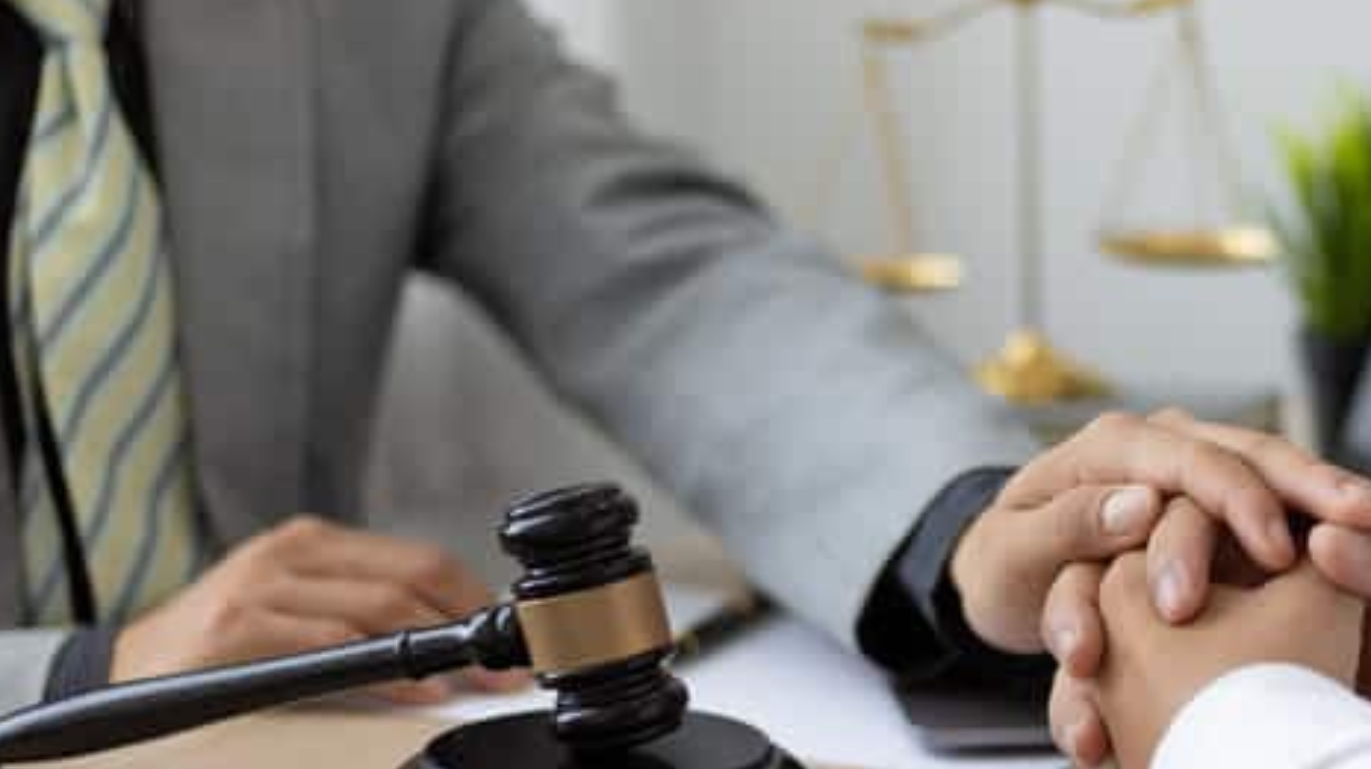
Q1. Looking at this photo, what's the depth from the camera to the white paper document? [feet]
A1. 4.2

